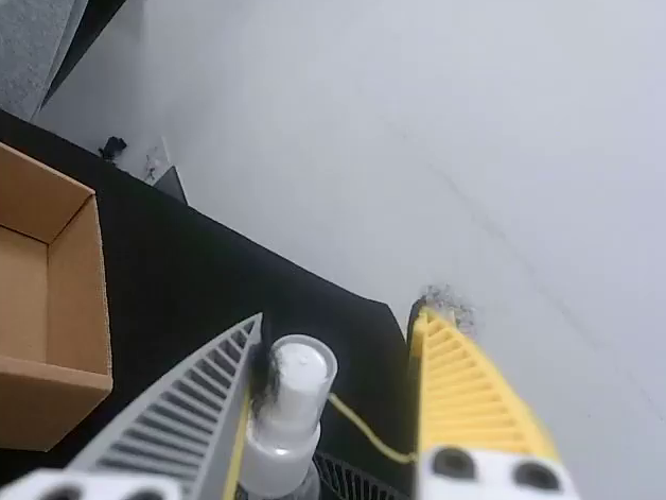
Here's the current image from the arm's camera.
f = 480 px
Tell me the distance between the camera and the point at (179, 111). Maybe 130.5 cm.
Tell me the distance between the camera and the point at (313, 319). Maybe 62.4 cm.
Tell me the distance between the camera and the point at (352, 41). Maybe 103.3 cm.
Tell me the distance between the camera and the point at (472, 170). Maybe 84.3 cm.
